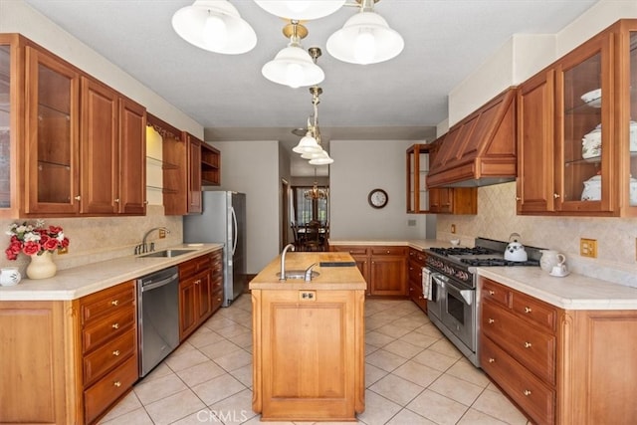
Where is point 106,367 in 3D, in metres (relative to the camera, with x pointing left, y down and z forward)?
(1.43, 1.05, 2.12)

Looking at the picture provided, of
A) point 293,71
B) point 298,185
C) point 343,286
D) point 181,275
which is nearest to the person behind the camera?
point 293,71

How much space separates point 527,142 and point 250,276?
16.8 ft

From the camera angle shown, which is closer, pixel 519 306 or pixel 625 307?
pixel 625 307

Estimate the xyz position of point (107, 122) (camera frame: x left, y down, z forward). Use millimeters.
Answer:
(1655, -704, 2463)

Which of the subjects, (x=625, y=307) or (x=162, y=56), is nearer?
(x=625, y=307)

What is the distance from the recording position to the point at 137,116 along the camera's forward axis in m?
2.85

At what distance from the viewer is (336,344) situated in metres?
2.03

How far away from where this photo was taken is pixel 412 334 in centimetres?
346

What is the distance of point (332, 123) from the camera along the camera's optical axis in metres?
4.81

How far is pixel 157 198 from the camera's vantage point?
3.84 m

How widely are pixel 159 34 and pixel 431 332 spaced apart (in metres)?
3.84

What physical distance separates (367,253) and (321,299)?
114 inches

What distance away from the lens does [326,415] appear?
2.02 m

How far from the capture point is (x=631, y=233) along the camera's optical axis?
1890 millimetres

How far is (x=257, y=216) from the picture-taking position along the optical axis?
20.2 feet

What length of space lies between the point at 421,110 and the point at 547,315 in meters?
3.07

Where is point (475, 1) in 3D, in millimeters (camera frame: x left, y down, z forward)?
(-1005, -1352, 2008)

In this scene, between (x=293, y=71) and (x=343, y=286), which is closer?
(x=293, y=71)

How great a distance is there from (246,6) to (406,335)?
11.0 feet

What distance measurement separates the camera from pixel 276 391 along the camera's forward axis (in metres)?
2.03

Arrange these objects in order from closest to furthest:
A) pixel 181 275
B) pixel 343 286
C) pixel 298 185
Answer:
pixel 343 286 < pixel 181 275 < pixel 298 185

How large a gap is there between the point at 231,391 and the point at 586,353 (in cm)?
231
